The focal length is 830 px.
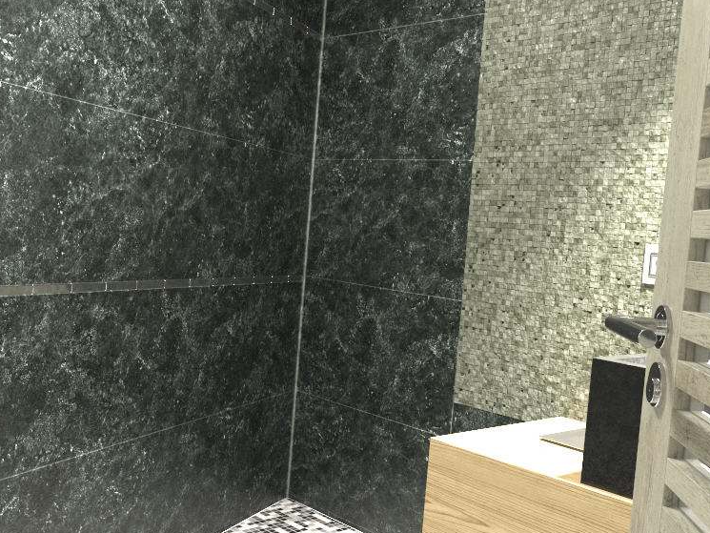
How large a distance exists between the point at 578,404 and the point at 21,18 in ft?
6.70

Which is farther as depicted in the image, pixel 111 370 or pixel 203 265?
pixel 203 265

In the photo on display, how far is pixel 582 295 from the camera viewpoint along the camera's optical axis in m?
2.79

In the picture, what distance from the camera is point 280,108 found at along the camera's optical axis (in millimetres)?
3706

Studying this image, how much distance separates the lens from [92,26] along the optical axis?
105 inches

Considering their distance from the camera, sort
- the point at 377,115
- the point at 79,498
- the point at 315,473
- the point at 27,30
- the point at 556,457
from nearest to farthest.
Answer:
the point at 556,457 < the point at 27,30 < the point at 79,498 < the point at 377,115 < the point at 315,473

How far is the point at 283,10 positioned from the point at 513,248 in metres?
1.48

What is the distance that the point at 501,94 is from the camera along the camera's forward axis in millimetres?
3107

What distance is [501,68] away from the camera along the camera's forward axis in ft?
10.2

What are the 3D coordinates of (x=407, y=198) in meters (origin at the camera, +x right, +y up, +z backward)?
(0.22, 0.28, -3.50)

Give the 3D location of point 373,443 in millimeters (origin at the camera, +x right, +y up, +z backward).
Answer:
(80, -767, -3614)

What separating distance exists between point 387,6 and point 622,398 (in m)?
2.27

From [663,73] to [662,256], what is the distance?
5.36 ft

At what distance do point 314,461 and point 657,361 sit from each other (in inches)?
117

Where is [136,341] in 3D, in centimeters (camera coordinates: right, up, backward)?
(-73, -26, -299)

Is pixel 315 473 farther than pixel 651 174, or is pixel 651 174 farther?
pixel 315 473

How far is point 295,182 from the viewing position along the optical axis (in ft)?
12.8

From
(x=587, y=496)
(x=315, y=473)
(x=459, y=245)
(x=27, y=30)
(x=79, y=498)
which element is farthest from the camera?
(x=315, y=473)

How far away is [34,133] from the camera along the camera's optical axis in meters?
2.51

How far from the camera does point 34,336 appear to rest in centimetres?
258

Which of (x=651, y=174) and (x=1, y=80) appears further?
(x=651, y=174)

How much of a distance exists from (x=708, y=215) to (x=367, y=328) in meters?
2.74

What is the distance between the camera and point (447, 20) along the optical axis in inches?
132
